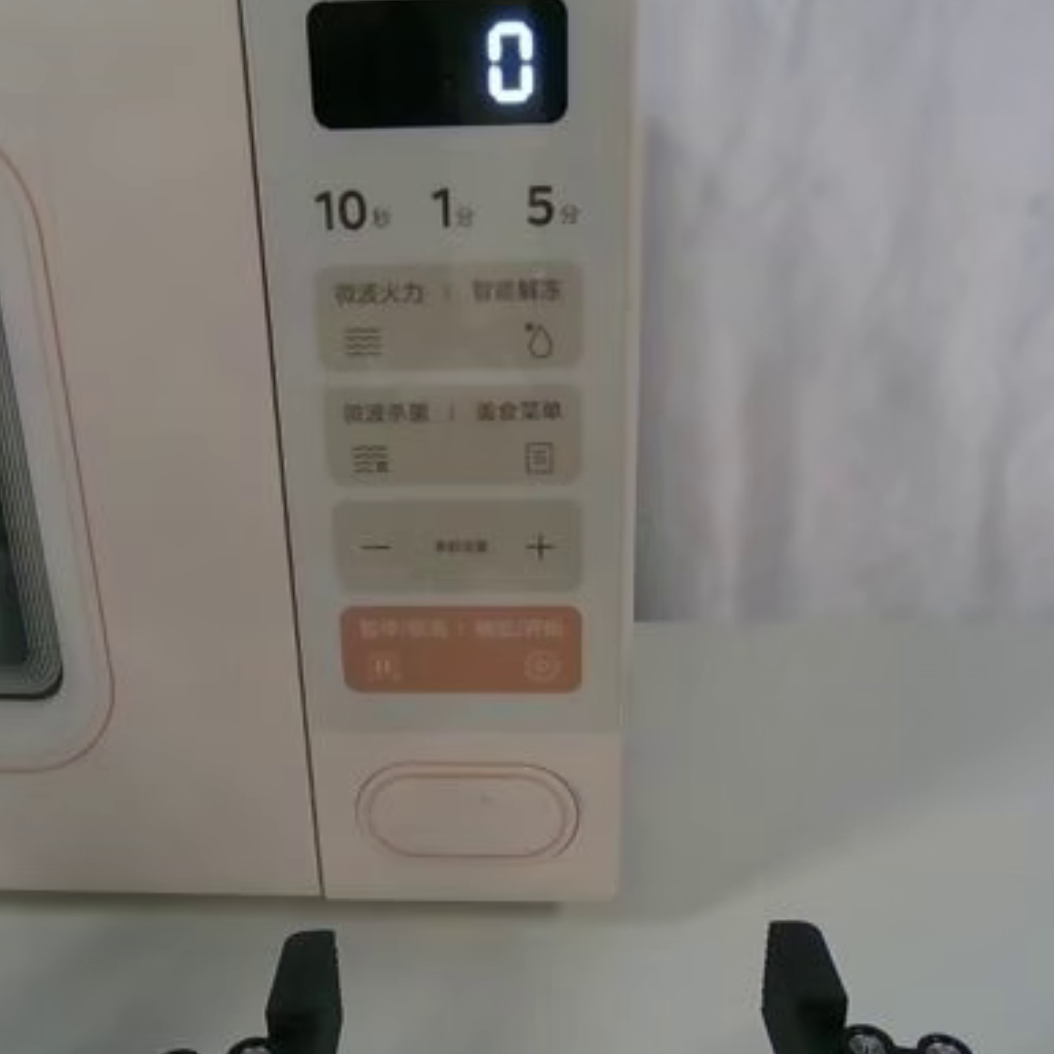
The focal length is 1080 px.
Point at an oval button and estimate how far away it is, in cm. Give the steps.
Pixel: (465, 809)
Opposite edges: (359, 810), (577, 810)
Size in the image = 577 - 359 = 218 px
Real size ~ 5.7 cm
Depth = focal length * real size / size in the image = 1080 * 5.7 / 218 = 28.2 cm
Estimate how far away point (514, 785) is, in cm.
27.7
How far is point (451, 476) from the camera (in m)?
0.25
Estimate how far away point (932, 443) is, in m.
0.55
